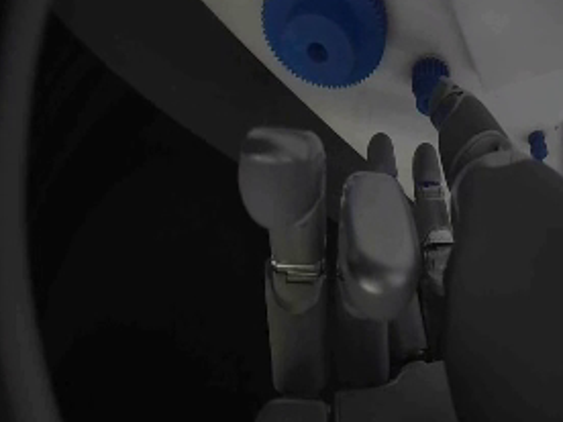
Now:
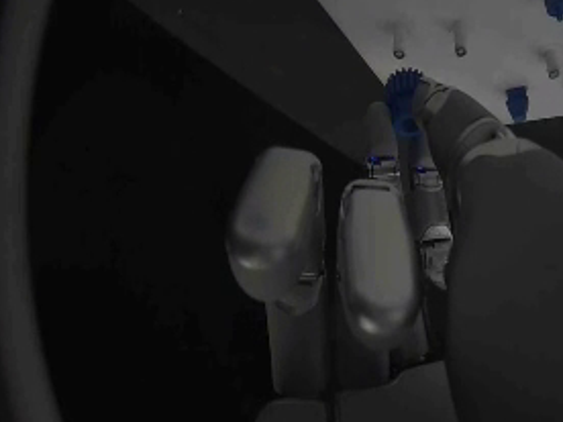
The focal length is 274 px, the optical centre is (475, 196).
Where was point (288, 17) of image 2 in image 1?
[346, 168]
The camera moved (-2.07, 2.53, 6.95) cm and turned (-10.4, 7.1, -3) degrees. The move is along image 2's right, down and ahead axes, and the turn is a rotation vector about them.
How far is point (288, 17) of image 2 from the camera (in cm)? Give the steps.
In image 1: (346, 168)
Lens distortion: too large to triangulate
Depth ≈ 13.8 cm
